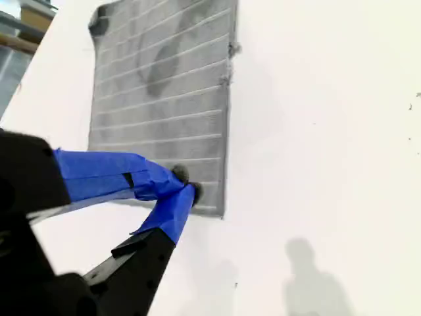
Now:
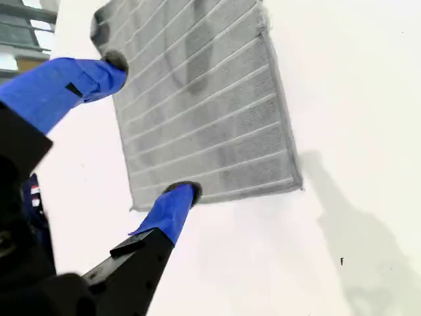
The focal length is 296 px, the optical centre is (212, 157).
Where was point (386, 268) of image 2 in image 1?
[264, 298]
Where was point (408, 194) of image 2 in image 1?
[292, 244]
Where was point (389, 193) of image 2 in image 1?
[280, 240]
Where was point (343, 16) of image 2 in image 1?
[283, 94]
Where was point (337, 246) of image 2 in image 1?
[234, 272]
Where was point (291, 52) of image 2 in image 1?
[242, 106]
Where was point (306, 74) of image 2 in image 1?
[247, 128]
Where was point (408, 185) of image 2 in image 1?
[293, 238]
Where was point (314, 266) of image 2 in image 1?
[214, 284]
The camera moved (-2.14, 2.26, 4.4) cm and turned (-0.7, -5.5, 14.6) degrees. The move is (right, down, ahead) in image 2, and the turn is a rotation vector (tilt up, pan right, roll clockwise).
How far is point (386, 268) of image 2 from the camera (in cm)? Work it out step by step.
In image 1: (264, 298)
Lens distortion: small
Without the rotation = (264, 298) rotated by (0.7, 5.5, -14.6) degrees = (328, 276)
Shift in x = 328 - 386 = -58 px
Pixels from centre = 328 - 212 = 116 px
Depth = (focal length * move right - pixels from centre * move ahead) / shift = (296 * (-2.14) - 116 * 4.4) / (-58) = (-633.44 - 510.4) / (-58) = -1143.84 / (-58) = 19.7 cm
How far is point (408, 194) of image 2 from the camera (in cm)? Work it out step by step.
In image 1: (292, 244)
Lens distortion: small
Without the rotation = (292, 244) rotated by (0.7, 5.5, -14.6) degrees = (343, 216)
Shift in x = 343 - 408 = -65 px
Pixels from centre = 343 - 212 = 131 px
Depth = (focal length * move right - pixels from centre * move ahead) / shift = (296 * (-2.14) - 131 * 4.4) / (-65) = (-633.44 - 576.4) / (-65) = -1209.84 / (-65) = 18.6 cm
